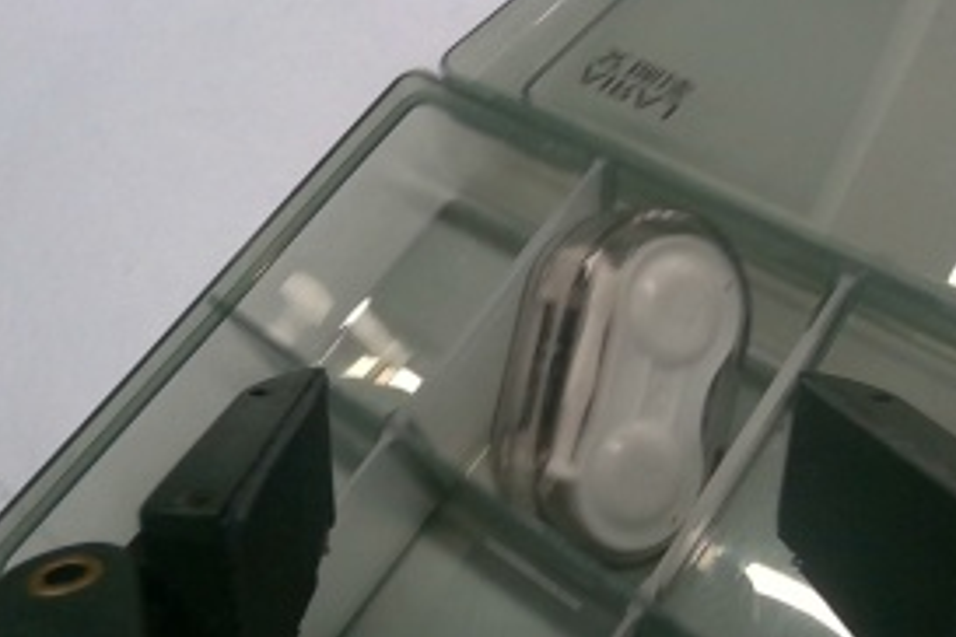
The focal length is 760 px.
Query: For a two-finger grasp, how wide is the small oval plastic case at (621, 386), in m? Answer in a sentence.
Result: From the image, the width of the small oval plastic case at (621, 386) is estimated at 0.042 m.
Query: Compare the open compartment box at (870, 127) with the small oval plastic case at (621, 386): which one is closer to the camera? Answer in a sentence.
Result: The open compartment box at (870, 127) and the small oval plastic case at (621, 386) differ in depth, and the closer of them is the small oval plastic case.
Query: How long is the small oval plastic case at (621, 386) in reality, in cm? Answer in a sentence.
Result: The maximum extent of the small oval plastic case at (621, 386) is roughly 6.0 cm.
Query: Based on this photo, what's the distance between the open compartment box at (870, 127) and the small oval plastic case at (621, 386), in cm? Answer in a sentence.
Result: Measured in 3D, the distance from the open compartment box at (870, 127) to the small oval plastic case at (621, 386) is 10.4 cm.
